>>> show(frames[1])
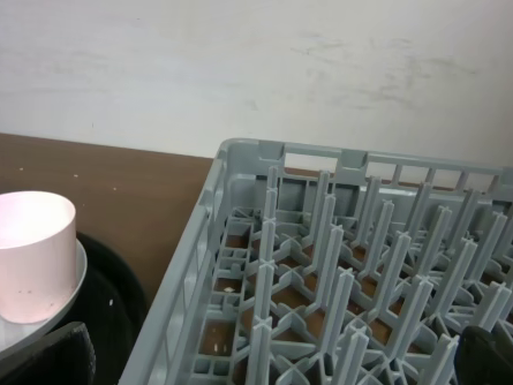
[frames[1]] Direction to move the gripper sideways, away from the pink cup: right.
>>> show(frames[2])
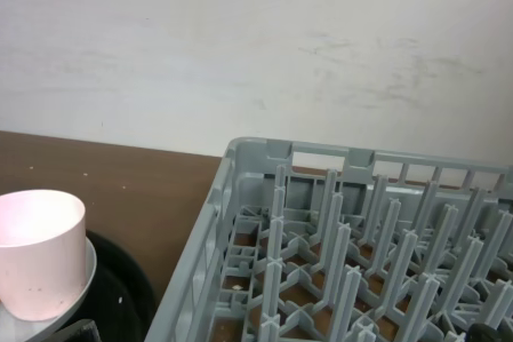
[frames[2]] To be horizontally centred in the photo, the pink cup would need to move right.
